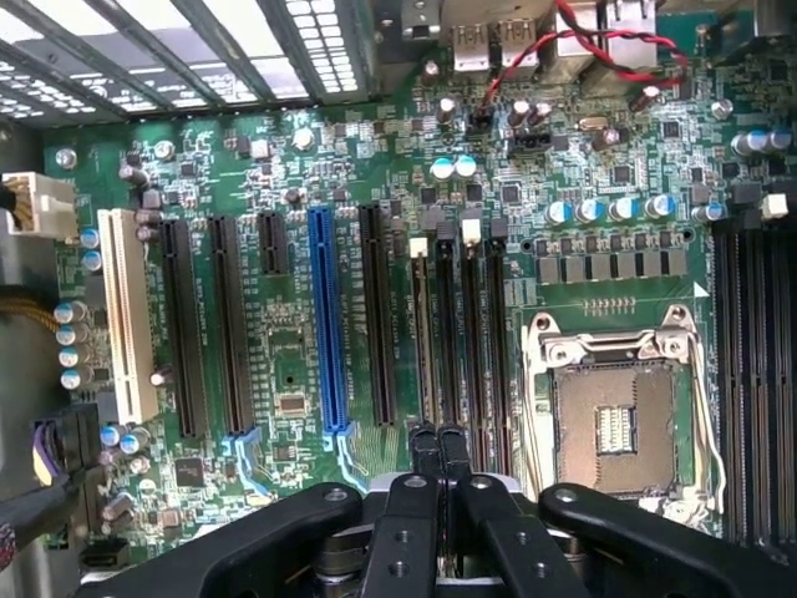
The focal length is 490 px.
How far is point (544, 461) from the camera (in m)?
0.207
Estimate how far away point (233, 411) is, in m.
0.200
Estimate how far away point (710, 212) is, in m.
0.193
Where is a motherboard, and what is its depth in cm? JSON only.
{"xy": [308, 283], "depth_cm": 20.7}
